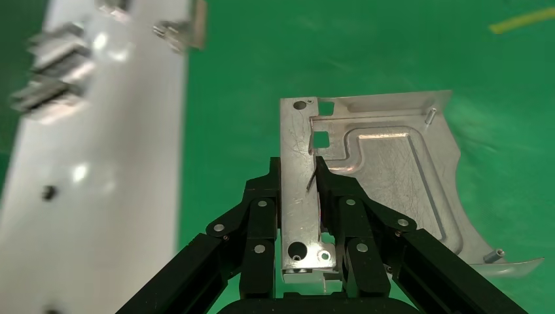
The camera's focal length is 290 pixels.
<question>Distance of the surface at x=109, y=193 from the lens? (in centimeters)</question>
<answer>Roughly 45.3 centimeters.</answer>
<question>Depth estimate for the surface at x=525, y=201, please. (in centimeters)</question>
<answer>It's about 19.4 centimeters away.</answer>
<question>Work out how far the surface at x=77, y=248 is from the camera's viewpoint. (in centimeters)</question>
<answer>It's 45.0 centimeters away.</answer>
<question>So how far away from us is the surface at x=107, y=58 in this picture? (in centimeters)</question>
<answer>The surface at x=107, y=58 sits about 53.1 centimeters away.</answer>
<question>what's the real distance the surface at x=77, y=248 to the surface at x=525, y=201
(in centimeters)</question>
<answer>I get 56.5 centimeters.</answer>
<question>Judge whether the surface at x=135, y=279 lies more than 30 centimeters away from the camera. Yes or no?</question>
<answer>yes</answer>
